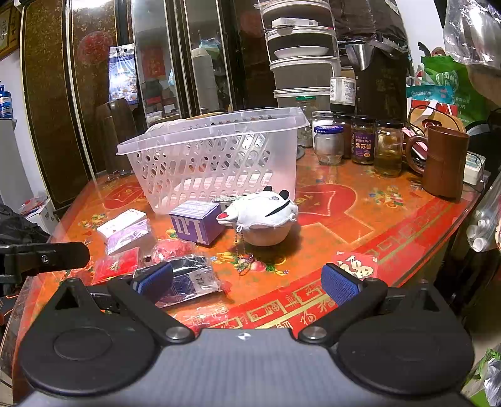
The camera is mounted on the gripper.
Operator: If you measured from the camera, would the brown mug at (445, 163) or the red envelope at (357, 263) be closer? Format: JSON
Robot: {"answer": "red envelope"}
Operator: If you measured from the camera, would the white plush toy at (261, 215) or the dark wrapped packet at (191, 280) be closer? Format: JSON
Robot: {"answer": "dark wrapped packet"}
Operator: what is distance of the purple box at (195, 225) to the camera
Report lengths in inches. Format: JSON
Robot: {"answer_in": 10.5}
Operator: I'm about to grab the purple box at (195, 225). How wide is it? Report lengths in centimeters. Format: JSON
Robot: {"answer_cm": 6.8}
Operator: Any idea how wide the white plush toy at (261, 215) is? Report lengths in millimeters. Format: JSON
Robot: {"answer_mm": 62}
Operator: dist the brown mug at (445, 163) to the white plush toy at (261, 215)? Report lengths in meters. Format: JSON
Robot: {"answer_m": 0.315}
